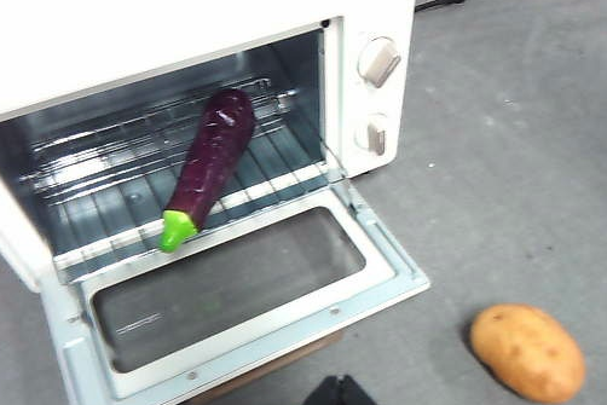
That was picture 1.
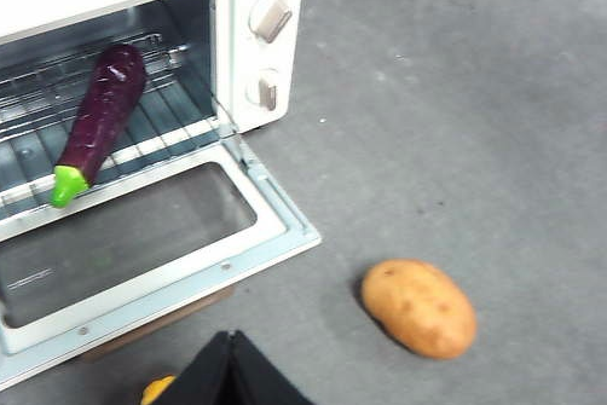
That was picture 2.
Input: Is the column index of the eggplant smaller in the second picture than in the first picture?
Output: yes
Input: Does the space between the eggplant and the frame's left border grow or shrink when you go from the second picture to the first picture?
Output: grow
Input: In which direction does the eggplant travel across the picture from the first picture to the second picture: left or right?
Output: left
